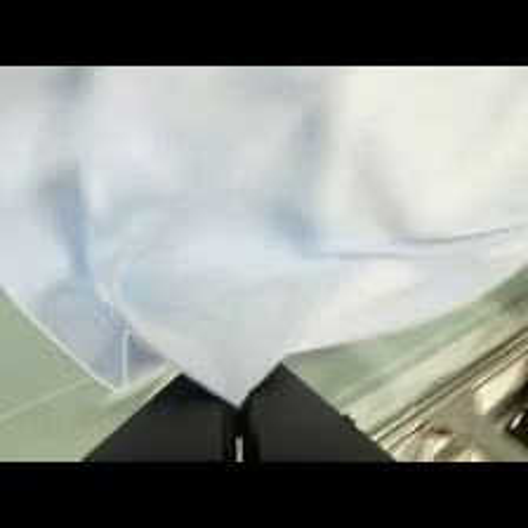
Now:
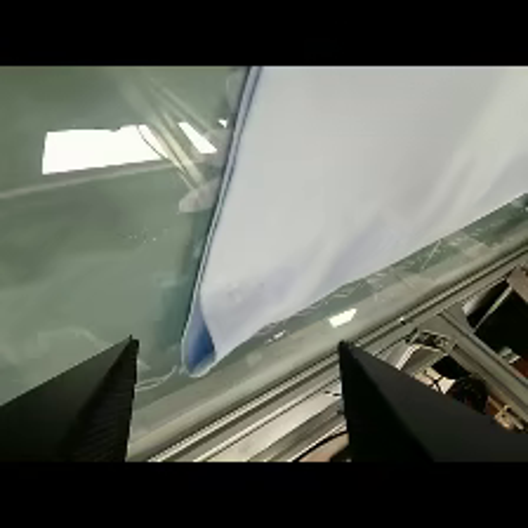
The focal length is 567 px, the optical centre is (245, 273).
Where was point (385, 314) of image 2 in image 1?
[388, 409]
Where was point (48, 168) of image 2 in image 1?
out of view
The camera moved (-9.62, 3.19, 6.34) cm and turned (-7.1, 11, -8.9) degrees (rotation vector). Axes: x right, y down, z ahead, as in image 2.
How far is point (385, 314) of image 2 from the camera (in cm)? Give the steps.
Same point in image 1: (388, 409)
Lens distortion: small
Without the rotation = (388, 409) rotated by (7.1, -11, 8.9) degrees = (258, 345)
Parallax in x = 258 - 385 = -127 px
Pixels from centre = 258 - 245 = 13 px
Depth = (focal length * move right - pixels from centre * move ahead) / parallax = (567 * (-9.62) - 13 * 6.34) / (-127) = (-5454.54 - 82.42) / (-127) = -5536.96 / (-127) = 43.6 cm
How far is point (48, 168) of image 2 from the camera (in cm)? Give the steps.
Same point in image 1: out of view, so can't triangulate
Depth by eye ≈ 14.5 cm
